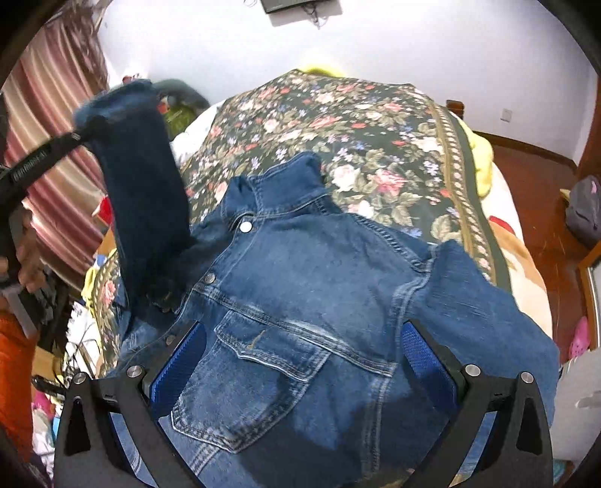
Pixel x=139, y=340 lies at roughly 297 mm from the camera.
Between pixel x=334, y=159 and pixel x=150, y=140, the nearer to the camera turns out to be pixel x=150, y=140.
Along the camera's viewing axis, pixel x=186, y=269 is 335 mm out.
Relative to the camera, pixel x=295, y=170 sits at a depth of 313 mm.
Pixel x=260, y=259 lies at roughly 294 mm from the camera.
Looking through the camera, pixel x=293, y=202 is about 315 mm away.
